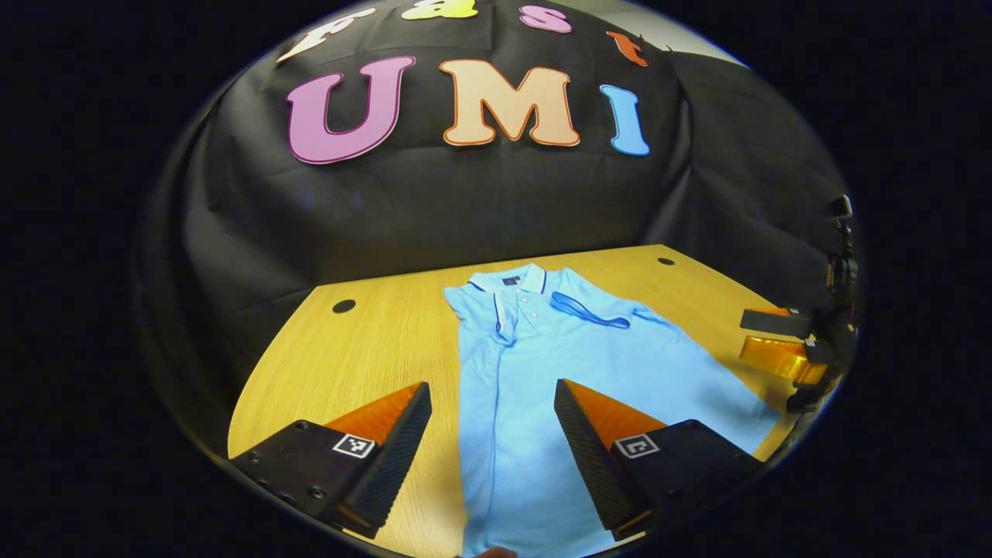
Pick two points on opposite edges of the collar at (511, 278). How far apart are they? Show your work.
Real span ≈ 16.1 cm
Endpoints: (471, 278), (545, 278)
Apparent span = 545 - 471 = 74 px
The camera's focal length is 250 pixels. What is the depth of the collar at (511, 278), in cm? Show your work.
Depth = focal length × real span / apparent span = 250 × 16.1 / 74 = 54.4 cm
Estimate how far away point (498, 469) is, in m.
0.166
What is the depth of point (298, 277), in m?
0.503
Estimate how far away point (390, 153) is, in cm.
42.7
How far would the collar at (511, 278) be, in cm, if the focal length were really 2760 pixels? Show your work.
Depth = focal length × real span / apparent span = 2760 × 16.1 / 74 = 600.5 cm
